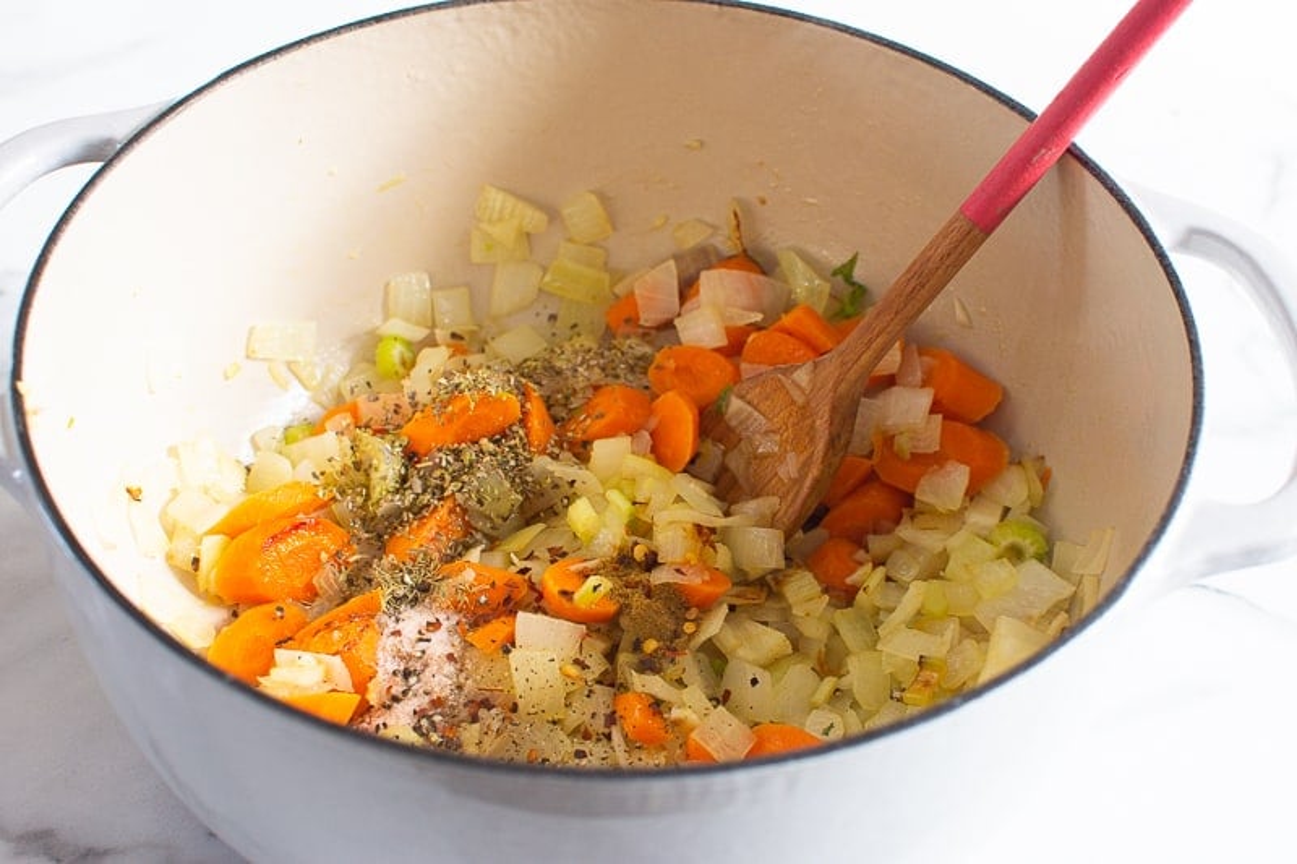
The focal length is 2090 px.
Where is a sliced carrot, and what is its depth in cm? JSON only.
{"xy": [279, 560], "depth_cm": 45.6}
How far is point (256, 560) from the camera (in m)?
0.453
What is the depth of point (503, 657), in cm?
44.5
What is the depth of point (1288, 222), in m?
0.570
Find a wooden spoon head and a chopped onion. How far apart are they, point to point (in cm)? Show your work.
Wooden spoon head: at (782, 438), depth ~ 48.0 cm
Chopped onion: at (743, 292), depth ~ 51.5 cm
Difference across the image ~ 3.7 cm
Depth difference = 51.5 - 48.0 = 3.5 cm
Straight-line distance = sqrt(difference across the image**2 + depth difference**2) = sqrt(3.7**2 + 3.5**2) = 5.1 cm
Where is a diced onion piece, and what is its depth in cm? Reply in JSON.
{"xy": [1027, 595], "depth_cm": 45.2}
